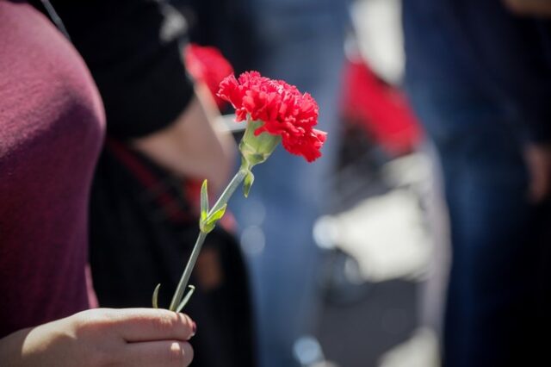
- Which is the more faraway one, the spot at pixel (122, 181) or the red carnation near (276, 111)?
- The spot at pixel (122, 181)
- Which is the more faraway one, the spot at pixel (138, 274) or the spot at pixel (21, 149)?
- The spot at pixel (138, 274)
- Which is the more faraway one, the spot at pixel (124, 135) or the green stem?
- The spot at pixel (124, 135)
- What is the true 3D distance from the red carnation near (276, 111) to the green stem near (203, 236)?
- 0.083 meters
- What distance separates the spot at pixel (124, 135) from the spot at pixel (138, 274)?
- 0.113 meters
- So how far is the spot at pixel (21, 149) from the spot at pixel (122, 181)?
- 0.220 meters
